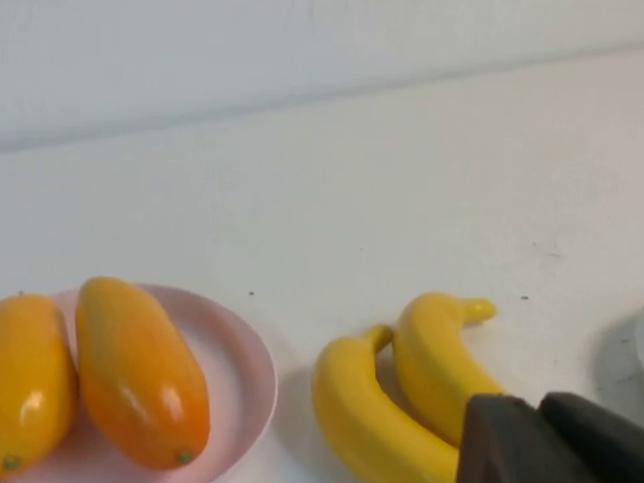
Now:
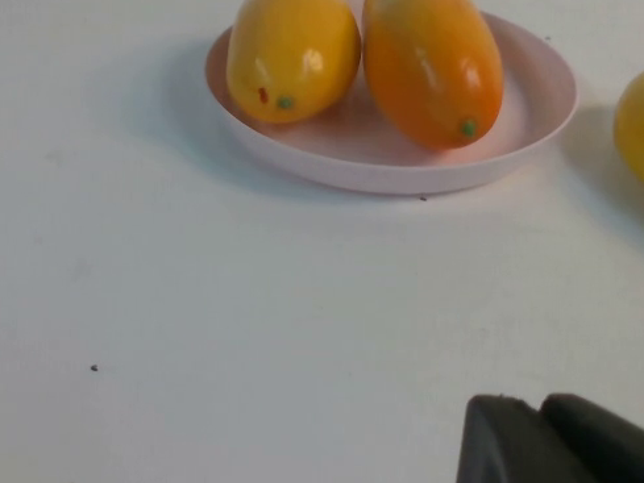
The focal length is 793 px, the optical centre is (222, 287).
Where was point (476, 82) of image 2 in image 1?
[179, 410]
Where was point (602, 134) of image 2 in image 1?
[306, 403]
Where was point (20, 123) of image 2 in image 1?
out of view
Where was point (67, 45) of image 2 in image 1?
out of view
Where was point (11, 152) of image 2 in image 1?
out of view
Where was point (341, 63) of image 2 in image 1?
[60, 404]
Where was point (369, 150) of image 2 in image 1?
[105, 471]
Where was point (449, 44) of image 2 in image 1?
[151, 384]
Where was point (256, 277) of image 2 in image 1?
out of view
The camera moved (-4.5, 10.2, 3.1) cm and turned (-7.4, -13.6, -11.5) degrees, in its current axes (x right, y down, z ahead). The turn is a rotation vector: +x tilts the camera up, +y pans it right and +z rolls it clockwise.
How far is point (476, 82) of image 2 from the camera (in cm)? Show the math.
Match in image 1: (179, 410)
Lens distortion: small
Without the rotation = (179, 410) rotated by (7.4, 13.6, 11.5) degrees = (354, 316)
Shift in y = 316 - 82 = 234 px
Pixels from centre = 316 - 287 = 29 px
Depth = (focal length · move down - pixels from centre · move ahead) / shift = (793 · 10.2 - 29 · 3.1) / 234 = (8088.6 - 89.9) / 234 = 7998.7 / 234 = 34.2 cm
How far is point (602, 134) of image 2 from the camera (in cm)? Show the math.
Match in image 1: (306, 403)
Lens distortion: small
Without the rotation = (306, 403) rotated by (7.4, 13.6, 11.5) degrees = (486, 338)
Shift in y = 338 - 134 = 204 px
Pixels from centre = 338 - 287 = 51 px
Depth = (focal length · move down - pixels from centre · move ahead) / shift = (793 · 10.2 - 51 · 3.1) / 204 = (8088.6 - 158.1) / 204 = 7930.5 / 204 = 38.9 cm
